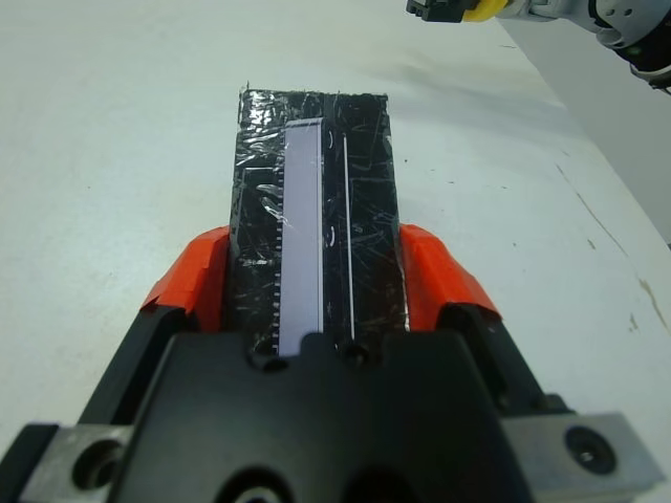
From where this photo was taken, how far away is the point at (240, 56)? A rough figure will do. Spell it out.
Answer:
two hundred sixty-six millimetres
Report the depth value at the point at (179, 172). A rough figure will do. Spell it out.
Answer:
one hundred seventy-one millimetres
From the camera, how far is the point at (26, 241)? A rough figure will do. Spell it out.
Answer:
one hundred thirty-three millimetres
